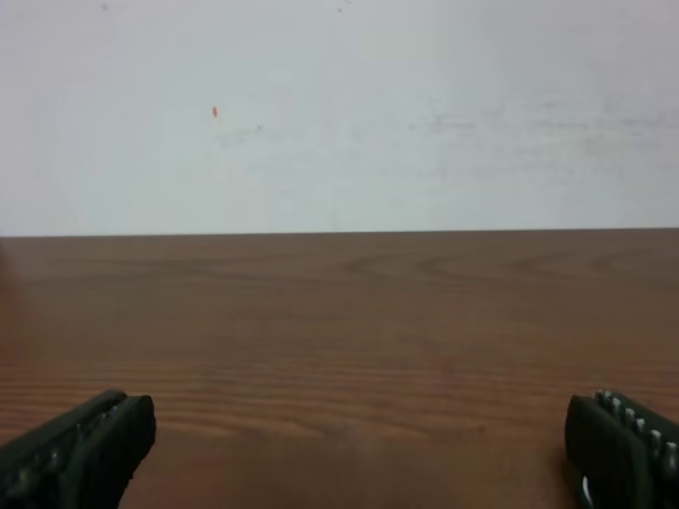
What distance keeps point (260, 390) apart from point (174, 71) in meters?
0.410

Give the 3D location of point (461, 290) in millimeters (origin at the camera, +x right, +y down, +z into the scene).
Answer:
(131, 39, 487)

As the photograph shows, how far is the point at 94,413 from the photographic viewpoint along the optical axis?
0.081m

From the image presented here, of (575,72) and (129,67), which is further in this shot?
(129,67)

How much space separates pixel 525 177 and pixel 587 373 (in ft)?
0.975

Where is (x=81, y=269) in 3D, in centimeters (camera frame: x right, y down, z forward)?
(-32.1, 1.9, 58.6)

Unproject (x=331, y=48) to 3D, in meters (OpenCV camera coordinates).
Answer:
(-0.009, -0.241, 0.539)

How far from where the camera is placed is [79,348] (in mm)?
437

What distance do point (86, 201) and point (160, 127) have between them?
161 millimetres

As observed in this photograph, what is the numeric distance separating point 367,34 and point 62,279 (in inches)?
18.22

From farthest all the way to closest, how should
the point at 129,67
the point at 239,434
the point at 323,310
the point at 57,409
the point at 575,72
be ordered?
the point at 129,67, the point at 575,72, the point at 323,310, the point at 57,409, the point at 239,434

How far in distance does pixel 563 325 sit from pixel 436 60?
1.083ft

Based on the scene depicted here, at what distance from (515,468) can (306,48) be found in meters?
0.481

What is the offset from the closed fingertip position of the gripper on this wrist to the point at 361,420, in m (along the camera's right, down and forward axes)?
(0.012, 0.088, 0.241)

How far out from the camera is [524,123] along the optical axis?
55.3 centimetres

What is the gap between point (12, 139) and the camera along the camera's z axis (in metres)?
0.628

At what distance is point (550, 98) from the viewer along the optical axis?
53.7cm

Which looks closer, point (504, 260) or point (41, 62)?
point (504, 260)

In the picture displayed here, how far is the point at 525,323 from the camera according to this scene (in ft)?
1.404

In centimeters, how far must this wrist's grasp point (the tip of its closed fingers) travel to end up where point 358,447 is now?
24.0

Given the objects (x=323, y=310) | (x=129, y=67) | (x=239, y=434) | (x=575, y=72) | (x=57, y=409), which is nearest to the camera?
(x=239, y=434)

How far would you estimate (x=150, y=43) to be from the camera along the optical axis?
21.93 inches

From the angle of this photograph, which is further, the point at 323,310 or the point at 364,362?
the point at 323,310

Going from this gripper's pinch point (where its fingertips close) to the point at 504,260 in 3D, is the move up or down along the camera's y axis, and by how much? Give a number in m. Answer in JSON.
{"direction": "up", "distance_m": 0.026}

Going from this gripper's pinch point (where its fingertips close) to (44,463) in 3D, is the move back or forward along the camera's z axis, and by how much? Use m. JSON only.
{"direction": "back", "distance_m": 0.028}

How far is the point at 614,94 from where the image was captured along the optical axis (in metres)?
0.528

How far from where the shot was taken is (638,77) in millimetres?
517
